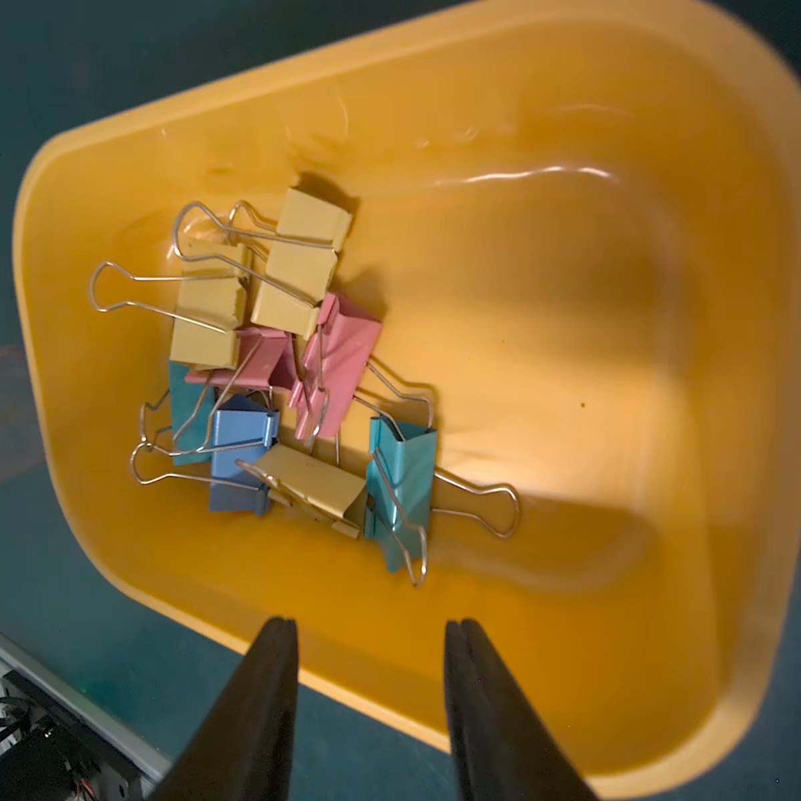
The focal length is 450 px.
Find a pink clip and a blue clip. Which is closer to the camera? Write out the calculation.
Pink clip: pixel (349, 329), depth ≈ 16.8 cm
Blue clip: pixel (247, 421), depth ≈ 20.1 cm
Comparison: 16.8 < 20.1
Closer: pink clip
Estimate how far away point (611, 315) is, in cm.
13.9
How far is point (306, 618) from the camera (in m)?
0.16
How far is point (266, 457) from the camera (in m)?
0.20
